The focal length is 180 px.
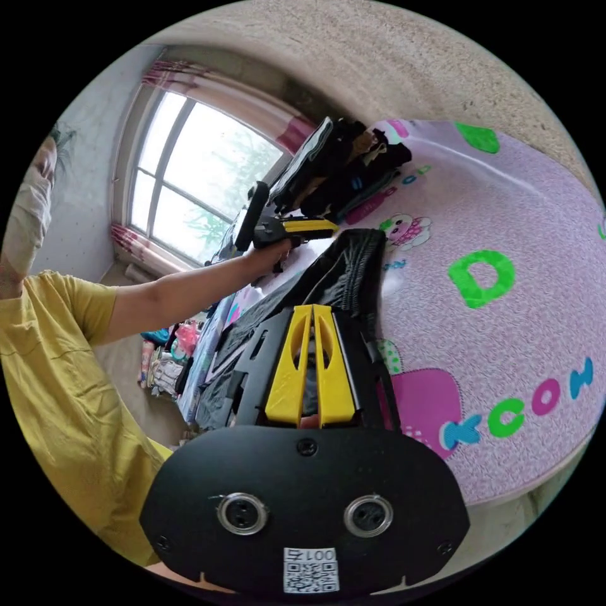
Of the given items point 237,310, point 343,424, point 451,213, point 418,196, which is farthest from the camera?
point 237,310

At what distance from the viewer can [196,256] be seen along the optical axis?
2.885 metres

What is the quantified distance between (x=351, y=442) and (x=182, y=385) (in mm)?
1898

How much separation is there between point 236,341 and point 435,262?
80.6 cm

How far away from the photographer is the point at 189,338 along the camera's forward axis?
178.6 cm

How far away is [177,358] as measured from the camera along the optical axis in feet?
6.315

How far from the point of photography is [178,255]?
106.23 inches

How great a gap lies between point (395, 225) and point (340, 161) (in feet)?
0.760

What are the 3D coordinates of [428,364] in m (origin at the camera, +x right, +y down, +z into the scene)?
(0.158, 0.071, 0.186)

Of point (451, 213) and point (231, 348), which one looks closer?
point (451, 213)

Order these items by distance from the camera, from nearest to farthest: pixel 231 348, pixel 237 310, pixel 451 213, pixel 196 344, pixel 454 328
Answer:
1. pixel 454 328
2. pixel 451 213
3. pixel 231 348
4. pixel 237 310
5. pixel 196 344

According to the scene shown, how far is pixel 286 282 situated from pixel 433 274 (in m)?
0.490

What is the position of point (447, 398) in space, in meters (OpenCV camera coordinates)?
(0.165, 0.103, 0.148)

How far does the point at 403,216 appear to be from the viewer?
33.9cm

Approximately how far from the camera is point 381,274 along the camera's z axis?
321mm

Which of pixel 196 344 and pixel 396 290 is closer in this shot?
pixel 396 290

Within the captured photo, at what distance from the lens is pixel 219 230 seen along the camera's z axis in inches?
93.10

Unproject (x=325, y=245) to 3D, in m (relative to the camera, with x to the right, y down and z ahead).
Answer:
(0.066, -0.205, 0.556)

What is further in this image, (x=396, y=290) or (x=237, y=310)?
(x=237, y=310)

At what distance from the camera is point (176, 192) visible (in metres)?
1.728

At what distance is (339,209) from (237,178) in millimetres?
1854

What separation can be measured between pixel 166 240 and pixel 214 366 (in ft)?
9.780

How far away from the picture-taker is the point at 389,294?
28.9cm
